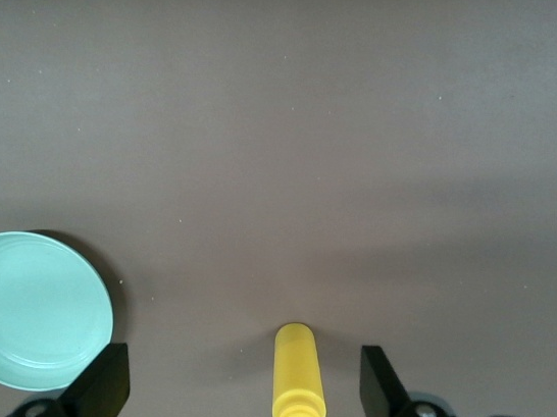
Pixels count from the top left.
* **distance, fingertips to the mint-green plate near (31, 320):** 43.4 cm
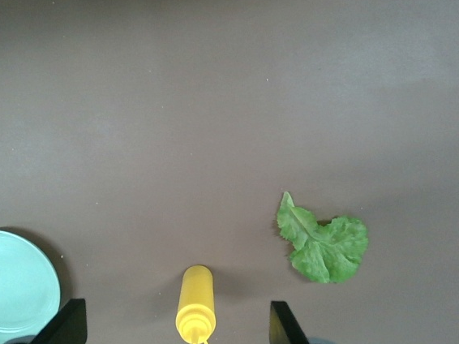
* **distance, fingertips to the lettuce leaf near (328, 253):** 38.8 cm
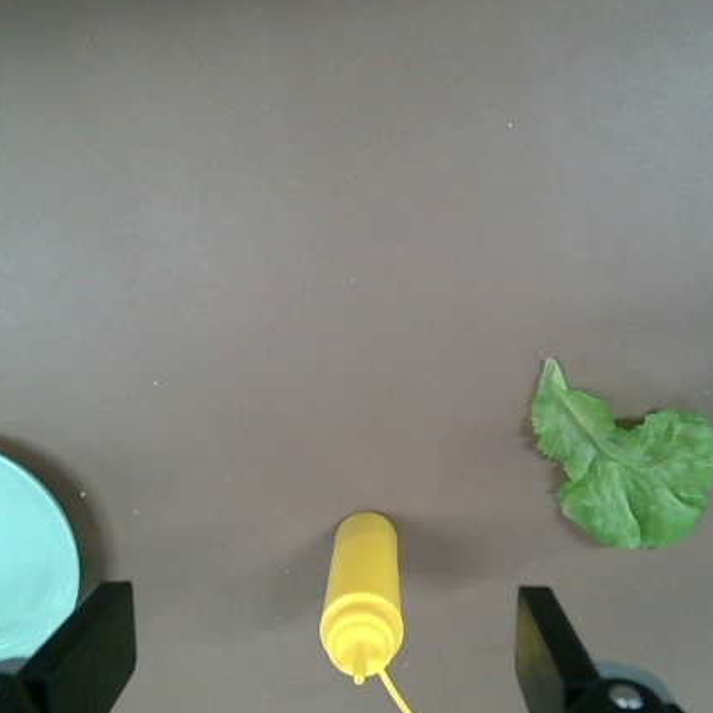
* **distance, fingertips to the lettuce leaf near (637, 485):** 38.7 cm
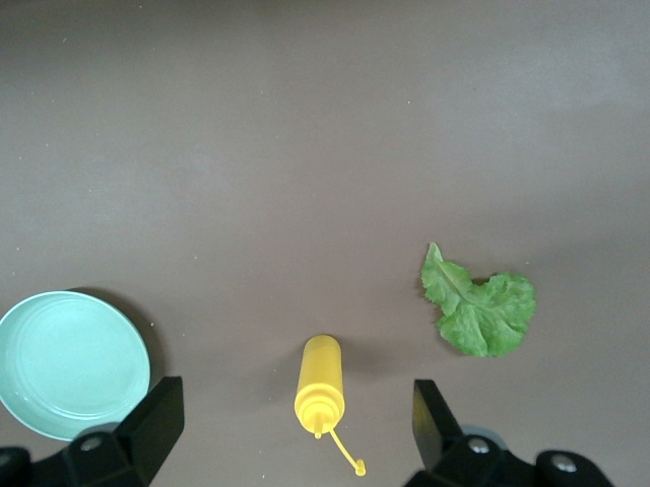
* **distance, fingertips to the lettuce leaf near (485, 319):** 38.7 cm
